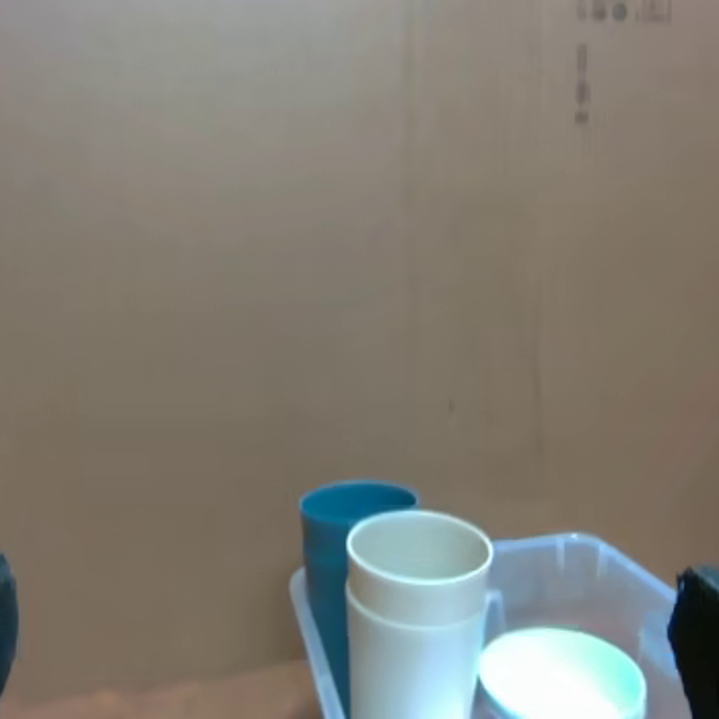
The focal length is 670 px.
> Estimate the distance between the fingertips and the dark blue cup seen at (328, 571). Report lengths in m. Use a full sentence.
From the fingertips, the distance to the dark blue cup seen at (328, 571) comes to 0.395 metres.
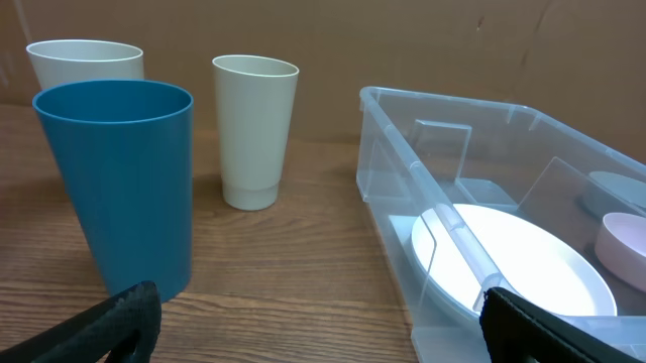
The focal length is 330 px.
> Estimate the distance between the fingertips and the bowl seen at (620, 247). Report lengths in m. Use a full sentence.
From the fingertips, the distance to the bowl seen at (620, 247) comes to 0.399 metres.
